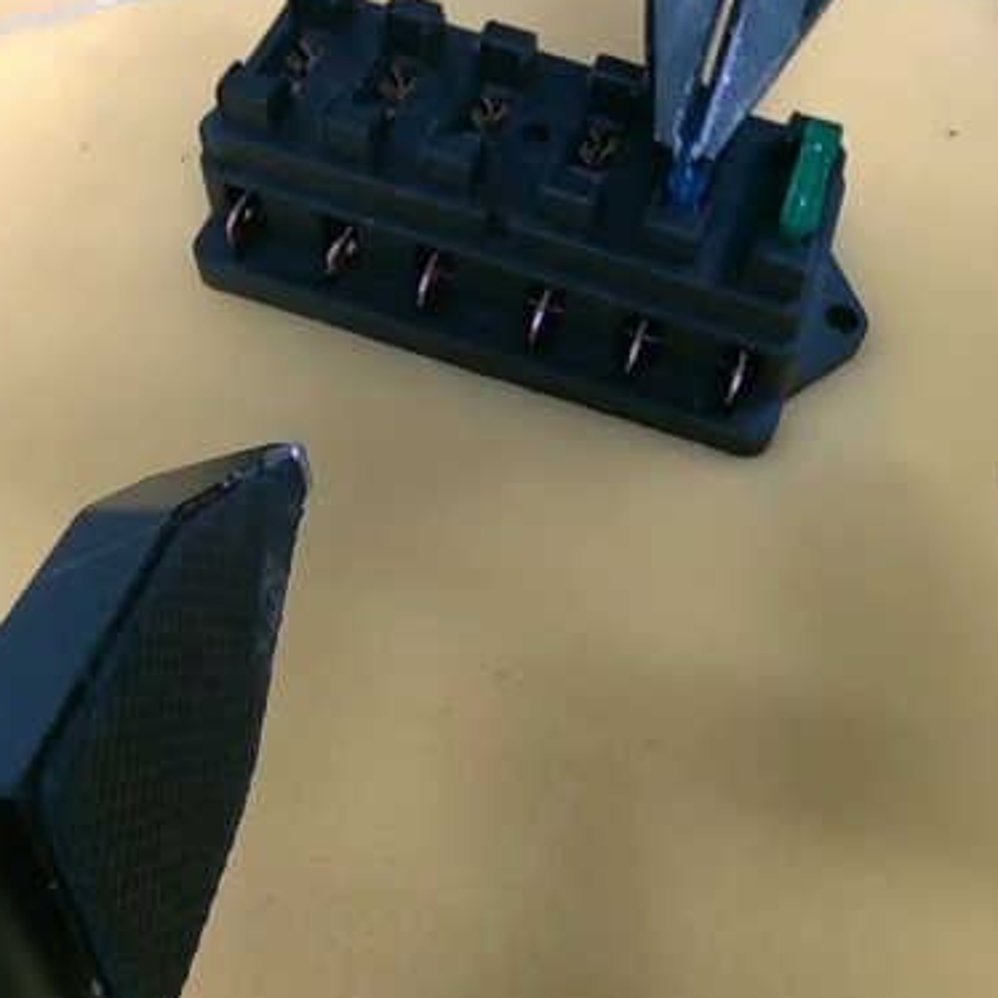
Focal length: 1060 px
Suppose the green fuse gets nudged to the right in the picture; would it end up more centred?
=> No
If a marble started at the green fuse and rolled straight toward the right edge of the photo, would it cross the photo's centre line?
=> No
